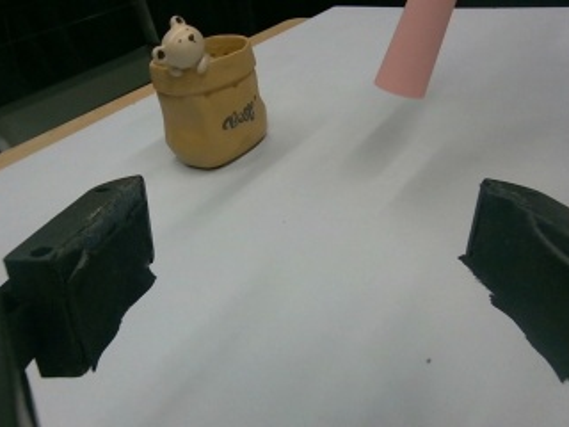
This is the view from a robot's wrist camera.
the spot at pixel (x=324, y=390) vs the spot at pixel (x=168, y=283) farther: the spot at pixel (x=168, y=283)
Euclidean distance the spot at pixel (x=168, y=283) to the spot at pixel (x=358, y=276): 10.4 cm
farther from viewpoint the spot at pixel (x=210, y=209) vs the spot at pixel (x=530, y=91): the spot at pixel (x=530, y=91)
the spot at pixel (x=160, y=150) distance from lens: 34.1 cm
